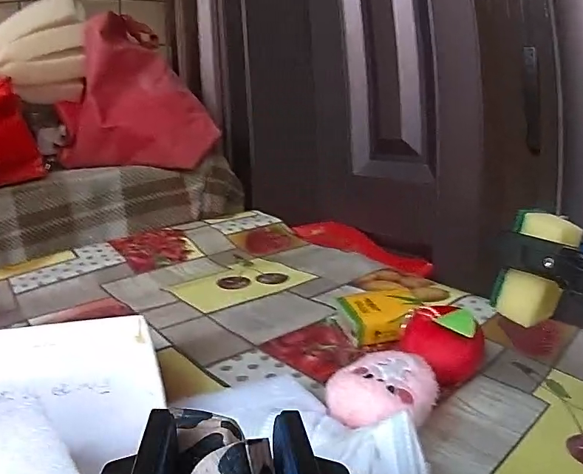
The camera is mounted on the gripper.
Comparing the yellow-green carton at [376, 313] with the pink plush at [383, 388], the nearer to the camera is the pink plush.
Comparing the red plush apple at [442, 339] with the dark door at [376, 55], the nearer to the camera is the red plush apple.
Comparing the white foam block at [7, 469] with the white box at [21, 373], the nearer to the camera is the white foam block.
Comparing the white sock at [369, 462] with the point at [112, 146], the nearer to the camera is the white sock at [369, 462].
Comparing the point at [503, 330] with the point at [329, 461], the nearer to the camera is the point at [329, 461].
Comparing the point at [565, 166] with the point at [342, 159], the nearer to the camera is the point at [565, 166].
